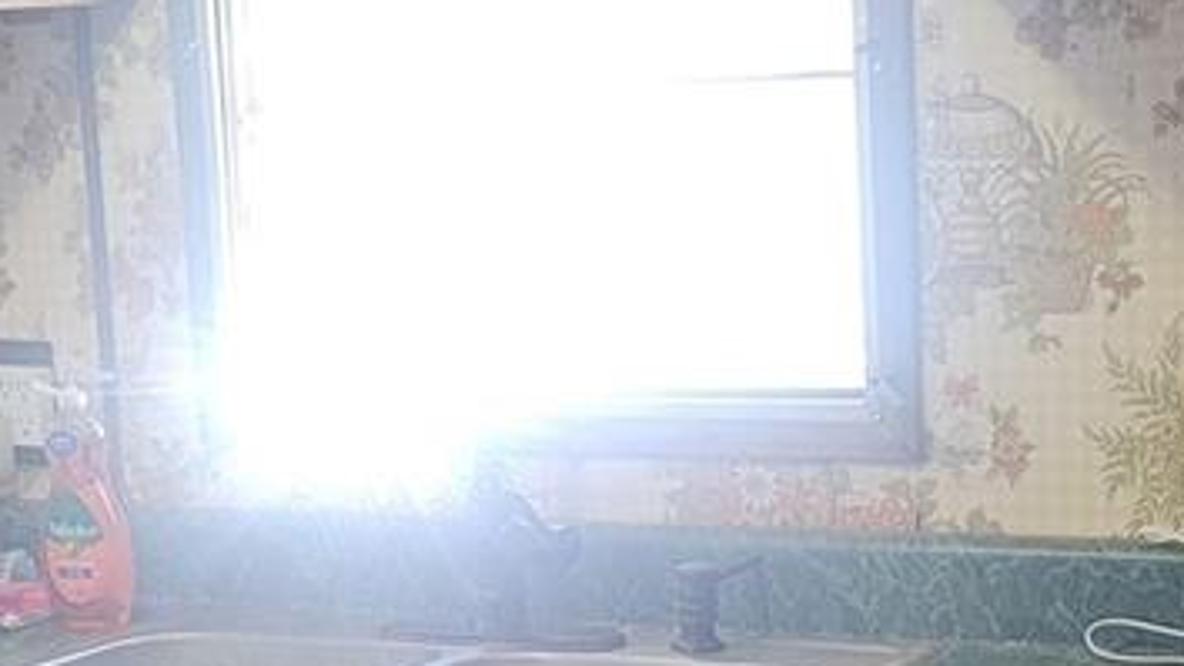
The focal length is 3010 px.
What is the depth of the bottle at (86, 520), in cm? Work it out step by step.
Opposite edges: (70, 410), (95, 630)
Physical span: about 22.7 cm
Apparent span = sqrt((95 - 70)^2 + (630 - 410)^2) = 221 px
Depth = focal length * physical span / apparent span = 3010 * 22.7 / 221 = 309.2 cm
